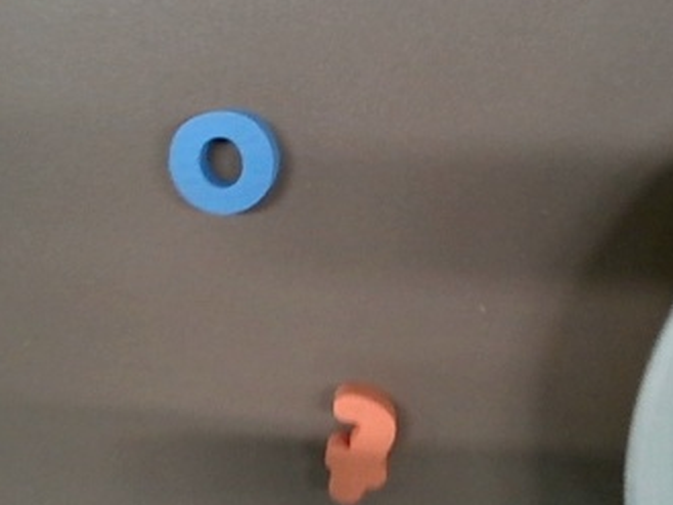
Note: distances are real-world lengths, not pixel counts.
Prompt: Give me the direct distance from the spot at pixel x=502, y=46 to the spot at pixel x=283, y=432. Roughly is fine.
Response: A straight line from the spot at pixel x=502, y=46 to the spot at pixel x=283, y=432 would be 4 inches long.

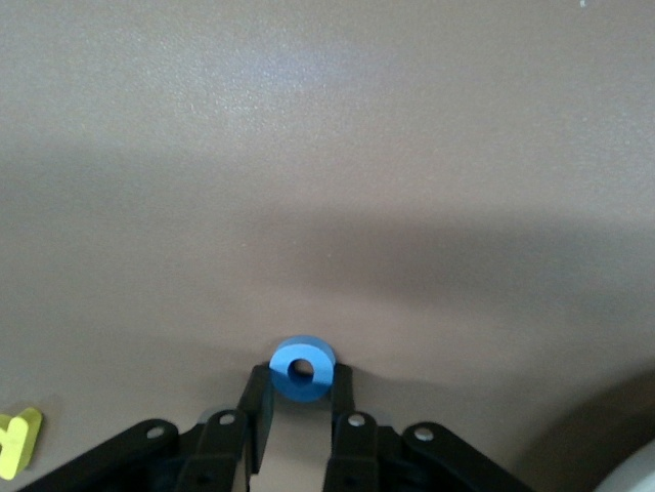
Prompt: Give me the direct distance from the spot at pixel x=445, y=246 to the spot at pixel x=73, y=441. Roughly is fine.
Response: A straight line from the spot at pixel x=445, y=246 to the spot at pixel x=73, y=441 would be 7 inches long.

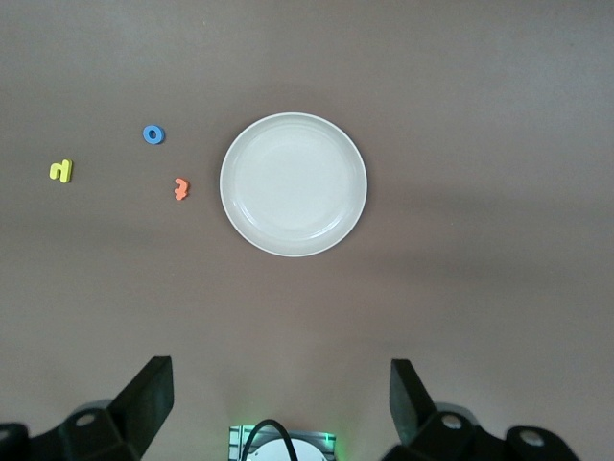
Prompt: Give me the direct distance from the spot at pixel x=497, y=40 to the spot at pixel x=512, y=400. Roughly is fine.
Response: A straight line from the spot at pixel x=497, y=40 to the spot at pixel x=512, y=400 would be 23 inches long.

